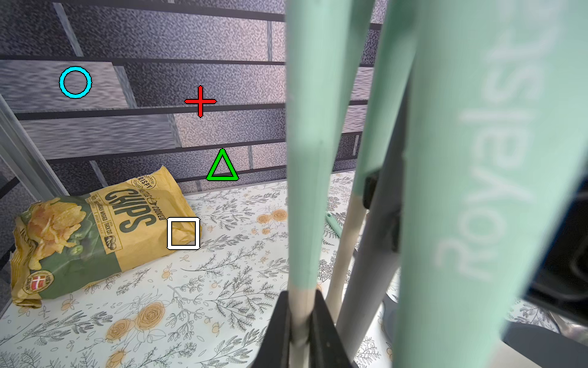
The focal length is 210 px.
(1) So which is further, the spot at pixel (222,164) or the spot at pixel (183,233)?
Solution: The spot at pixel (222,164).
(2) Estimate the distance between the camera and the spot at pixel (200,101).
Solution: Roughly 18.9 inches.
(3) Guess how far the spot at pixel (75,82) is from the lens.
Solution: Roughly 15.5 inches.
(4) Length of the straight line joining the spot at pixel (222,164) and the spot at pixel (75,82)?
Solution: Roughly 12.3 inches.
